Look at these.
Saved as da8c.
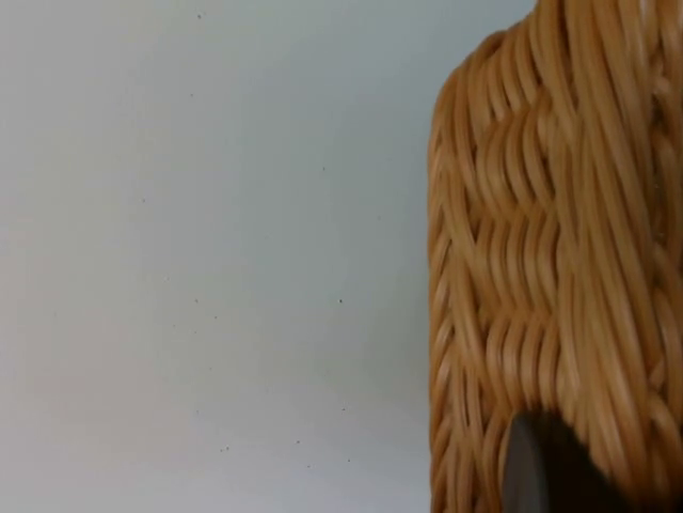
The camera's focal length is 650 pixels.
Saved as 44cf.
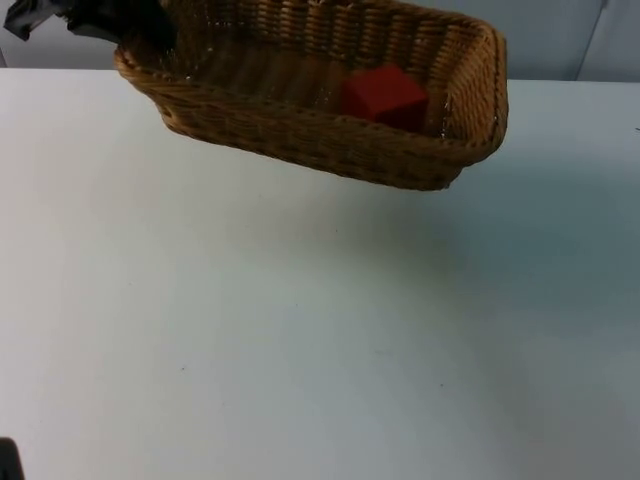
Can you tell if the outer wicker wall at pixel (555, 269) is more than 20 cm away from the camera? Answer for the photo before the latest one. Nope.
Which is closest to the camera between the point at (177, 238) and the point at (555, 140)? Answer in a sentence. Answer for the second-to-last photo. Comparing how far the point at (177, 238) and the point at (555, 140) are from the camera, the nearer is the point at (555, 140).
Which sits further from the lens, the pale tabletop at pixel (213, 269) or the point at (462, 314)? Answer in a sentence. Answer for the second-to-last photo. Depth comparison of the point at (462, 314) and the pale tabletop at pixel (213, 269): the farther is the pale tabletop at pixel (213, 269).
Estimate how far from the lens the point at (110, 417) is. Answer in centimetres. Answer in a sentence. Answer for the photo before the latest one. From the look of it, the point at (110, 417) is 25.1 cm from the camera.
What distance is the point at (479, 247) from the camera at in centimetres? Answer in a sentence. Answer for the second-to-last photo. The distance from the camera to the point at (479, 247) comes out to 14.2 cm.
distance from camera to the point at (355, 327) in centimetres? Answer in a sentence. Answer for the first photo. The point at (355, 327) lies at roughly 31.4 cm from the camera.
